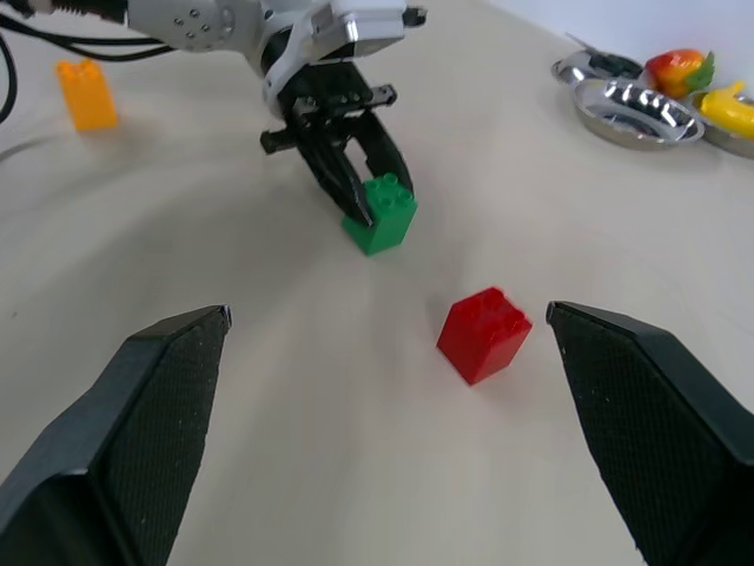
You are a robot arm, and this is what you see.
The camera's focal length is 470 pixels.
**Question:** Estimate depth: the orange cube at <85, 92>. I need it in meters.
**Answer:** Around 0.331 m.

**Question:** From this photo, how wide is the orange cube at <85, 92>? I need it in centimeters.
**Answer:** Around 3.1 cm.

